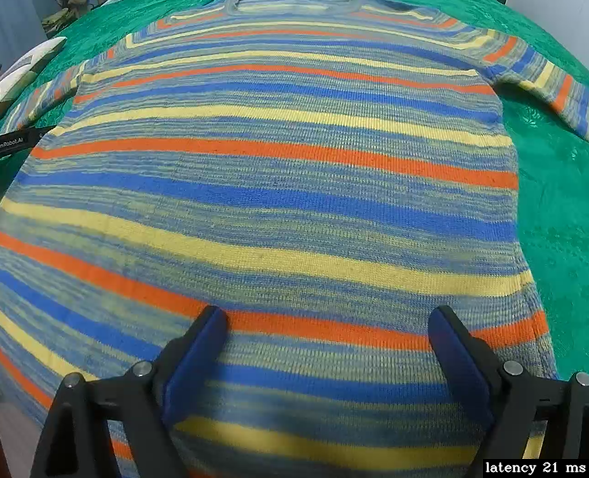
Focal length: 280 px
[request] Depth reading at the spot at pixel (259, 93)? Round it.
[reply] 0.16 meters
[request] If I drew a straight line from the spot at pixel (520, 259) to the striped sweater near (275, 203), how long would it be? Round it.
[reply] 0.11 meters
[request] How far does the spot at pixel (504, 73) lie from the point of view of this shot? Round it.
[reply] 0.15 meters
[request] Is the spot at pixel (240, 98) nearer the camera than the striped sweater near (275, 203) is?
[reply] no
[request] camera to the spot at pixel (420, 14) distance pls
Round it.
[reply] 0.23 meters
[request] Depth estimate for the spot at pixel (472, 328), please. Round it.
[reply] 0.09 meters
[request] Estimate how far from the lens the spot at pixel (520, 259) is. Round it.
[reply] 0.10 meters
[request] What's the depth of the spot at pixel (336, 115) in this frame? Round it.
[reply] 0.14 meters
